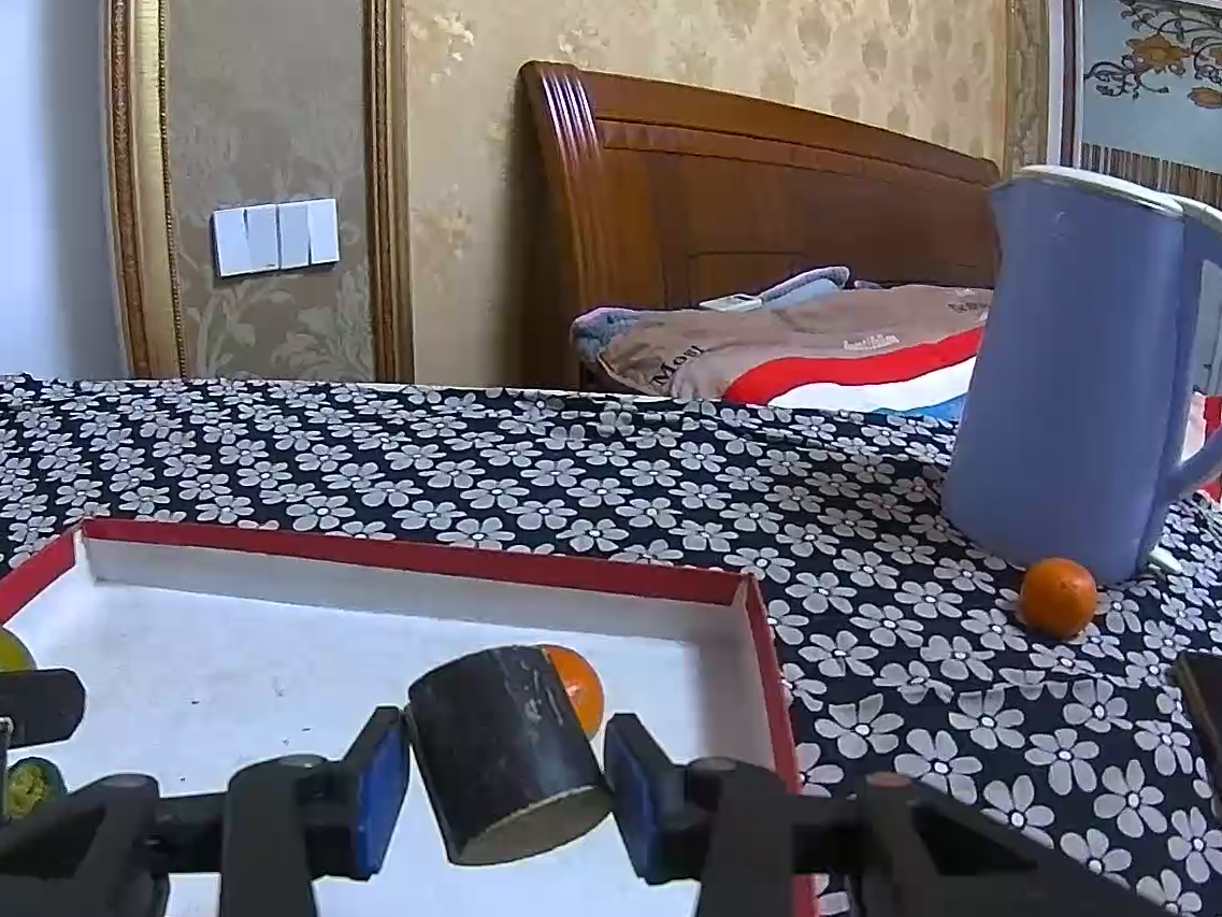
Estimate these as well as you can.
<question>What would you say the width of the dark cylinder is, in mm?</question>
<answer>28 mm.</answer>
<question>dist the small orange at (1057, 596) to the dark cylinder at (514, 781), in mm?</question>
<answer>344 mm.</answer>
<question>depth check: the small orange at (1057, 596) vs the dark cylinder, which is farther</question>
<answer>The small orange.</answer>
